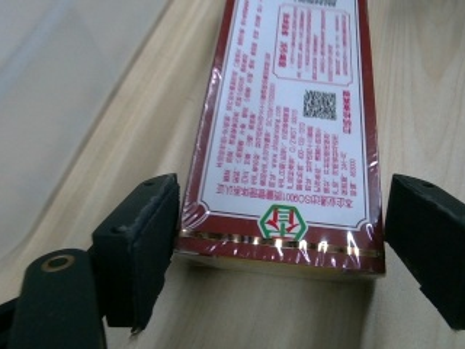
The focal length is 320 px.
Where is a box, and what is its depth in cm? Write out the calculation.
Position in the image: (285, 130)
Opposite edges: (196, 139), (377, 139)
Apparent size = 377 - 196 = 181 px
Physical size ~ 5.9 cm
Depth = focal length * physical size / apparent size = 320 * 5.9 / 181 = 10.4 cm
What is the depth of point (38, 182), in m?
0.114
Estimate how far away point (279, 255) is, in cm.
8.9
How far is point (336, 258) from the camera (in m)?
0.089
